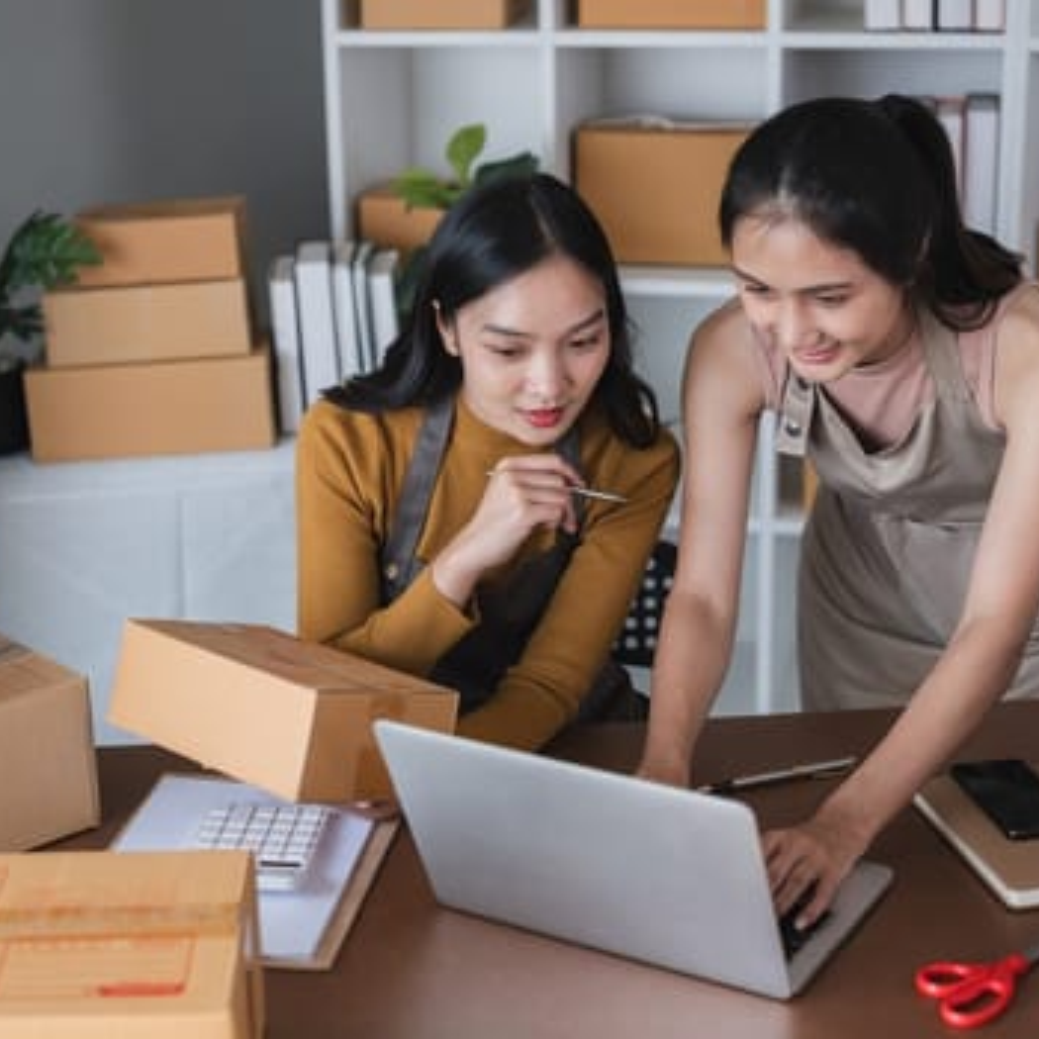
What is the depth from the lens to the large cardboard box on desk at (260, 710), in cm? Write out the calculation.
Edge pixels: (126, 622), (445, 733)
Real span parallel to the image plane ≈ 28.7 cm
Span in pixels = √((445 - 126)² + (733 - 622)²) = 338 px
Focal length ≈ 2180 px
Depth = focal length · real span / span in pixels = 2180 · 28.7 / 338 = 185.1 cm
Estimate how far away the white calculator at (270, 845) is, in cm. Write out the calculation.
Edge pixels: (192, 841), (318, 849)
Real span parallel to the image plane ≈ 10.6 cm
Span in pixels = √((318 - 192)² + (849 - 841)²) = 126 px
Depth = focal length · real span / span in pixels = 2180 · 10.6 / 126 = 183.4 cm
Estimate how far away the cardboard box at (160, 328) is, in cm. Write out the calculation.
Edge pixels: (43, 330), (252, 316)
Real span parallel to the image plane ≈ 33.0 cm
Span in pixels = √((252 - 43)² + (330 - 316)²) = 209 px
Depth = focal length · real span / span in pixels = 2180 · 33.0 / 209 = 344.2 cm
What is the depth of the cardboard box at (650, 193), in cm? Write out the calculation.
Edge pixels: (573, 132), (749, 132)
Real span parallel to the image plane ≈ 28.4 cm
Span in pixels = 749 - 573 = 176 px
Depth = focal length · real span / span in pixels = 2180 · 28.4 / 176 = 351.8 cm
